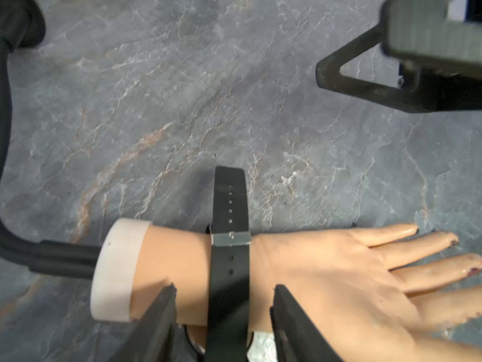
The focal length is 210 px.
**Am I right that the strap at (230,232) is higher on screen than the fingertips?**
yes

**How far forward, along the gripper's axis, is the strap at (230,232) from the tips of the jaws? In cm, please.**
2.3

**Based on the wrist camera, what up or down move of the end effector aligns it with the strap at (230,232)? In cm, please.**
1.6 up

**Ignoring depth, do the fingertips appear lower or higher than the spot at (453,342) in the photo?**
higher

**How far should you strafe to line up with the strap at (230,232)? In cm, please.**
0.6 to the right

